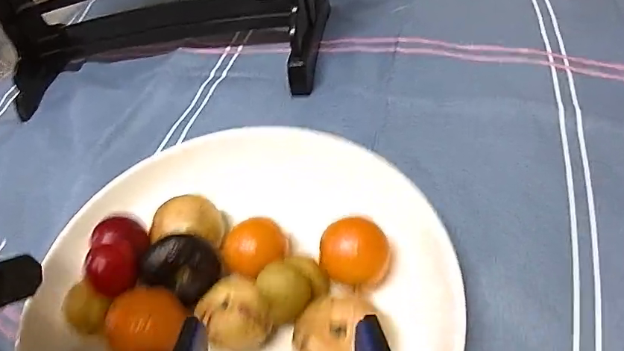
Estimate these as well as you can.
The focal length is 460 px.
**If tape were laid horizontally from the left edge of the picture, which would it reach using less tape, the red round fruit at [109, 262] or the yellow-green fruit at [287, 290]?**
The red round fruit

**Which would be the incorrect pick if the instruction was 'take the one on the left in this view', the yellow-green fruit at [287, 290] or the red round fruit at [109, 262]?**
The yellow-green fruit

